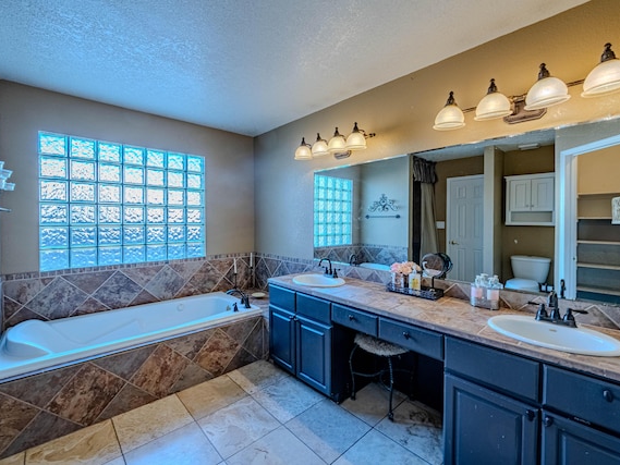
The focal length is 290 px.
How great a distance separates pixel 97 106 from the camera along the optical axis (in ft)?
9.12

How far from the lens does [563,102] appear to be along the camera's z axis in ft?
5.46

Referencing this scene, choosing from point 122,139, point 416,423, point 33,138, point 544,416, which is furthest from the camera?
point 122,139

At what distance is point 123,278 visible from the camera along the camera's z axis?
2.96m

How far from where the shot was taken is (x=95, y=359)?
6.69ft

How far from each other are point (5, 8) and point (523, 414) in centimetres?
330

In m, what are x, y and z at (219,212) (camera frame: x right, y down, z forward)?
(-1.15, -0.25, 3.69)

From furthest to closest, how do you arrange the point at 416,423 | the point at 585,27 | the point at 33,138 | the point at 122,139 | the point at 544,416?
the point at 122,139 > the point at 33,138 > the point at 416,423 > the point at 585,27 > the point at 544,416

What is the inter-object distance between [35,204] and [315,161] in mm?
2579

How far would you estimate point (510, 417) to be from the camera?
1.34m

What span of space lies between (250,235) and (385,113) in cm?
234

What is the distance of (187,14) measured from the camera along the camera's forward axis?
1623 millimetres

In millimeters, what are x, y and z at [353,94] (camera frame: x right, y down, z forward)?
(398, -1271, 2693)

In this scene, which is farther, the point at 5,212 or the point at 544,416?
the point at 5,212

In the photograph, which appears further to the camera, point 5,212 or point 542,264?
point 5,212

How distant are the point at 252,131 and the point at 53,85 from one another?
192 centimetres

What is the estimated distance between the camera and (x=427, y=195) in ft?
7.57

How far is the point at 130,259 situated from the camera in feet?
10.00

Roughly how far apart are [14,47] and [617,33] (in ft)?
11.6

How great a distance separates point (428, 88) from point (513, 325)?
5.62 ft

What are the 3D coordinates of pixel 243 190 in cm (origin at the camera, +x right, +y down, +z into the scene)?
(-90, -57, 392)

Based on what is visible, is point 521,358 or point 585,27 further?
point 585,27

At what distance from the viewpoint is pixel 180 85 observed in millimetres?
2459
